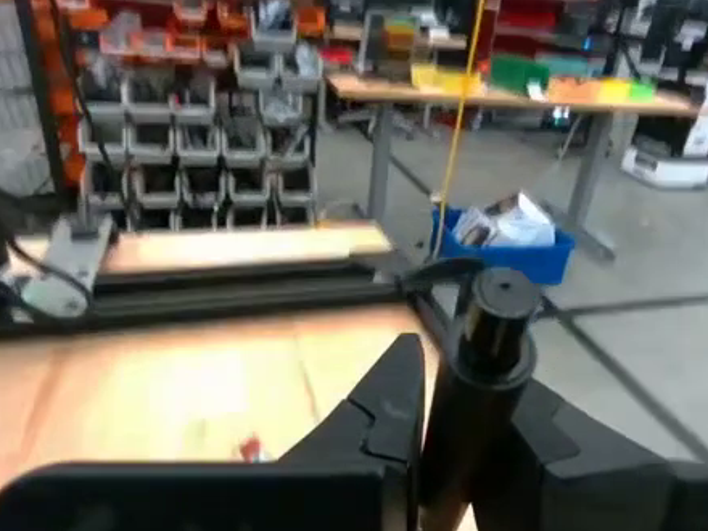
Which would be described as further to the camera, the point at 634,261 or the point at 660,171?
the point at 660,171

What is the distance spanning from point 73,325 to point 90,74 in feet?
5.567

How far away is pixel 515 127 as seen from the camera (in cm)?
473.8

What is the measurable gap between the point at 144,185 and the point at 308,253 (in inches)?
63.71

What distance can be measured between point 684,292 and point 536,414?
272.0 cm

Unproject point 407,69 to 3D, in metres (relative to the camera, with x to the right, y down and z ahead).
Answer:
(0.233, -0.835, 2.215)

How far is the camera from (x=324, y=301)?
48.1 cm

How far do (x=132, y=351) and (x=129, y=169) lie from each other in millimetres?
1684

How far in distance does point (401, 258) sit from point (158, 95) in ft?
5.340

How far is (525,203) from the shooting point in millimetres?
2257

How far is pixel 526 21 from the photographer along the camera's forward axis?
414.2 centimetres

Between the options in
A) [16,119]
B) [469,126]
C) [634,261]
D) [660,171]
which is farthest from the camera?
[469,126]

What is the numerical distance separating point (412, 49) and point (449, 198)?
937 mm

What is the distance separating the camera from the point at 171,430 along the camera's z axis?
1.148ft

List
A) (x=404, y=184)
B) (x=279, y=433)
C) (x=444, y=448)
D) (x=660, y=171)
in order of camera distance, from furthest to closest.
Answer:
(x=660, y=171), (x=404, y=184), (x=279, y=433), (x=444, y=448)

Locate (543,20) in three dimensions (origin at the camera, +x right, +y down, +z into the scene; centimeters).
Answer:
(153.3, -198.7, 411.7)

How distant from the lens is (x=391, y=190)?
125.76 inches

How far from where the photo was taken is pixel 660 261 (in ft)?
8.526

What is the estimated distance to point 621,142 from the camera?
4.161 m

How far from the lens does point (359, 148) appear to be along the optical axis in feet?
12.502

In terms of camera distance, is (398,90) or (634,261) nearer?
(398,90)

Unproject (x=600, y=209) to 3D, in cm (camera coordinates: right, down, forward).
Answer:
(154.5, -34.7, 316.3)

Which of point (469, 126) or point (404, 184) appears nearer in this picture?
point (404, 184)
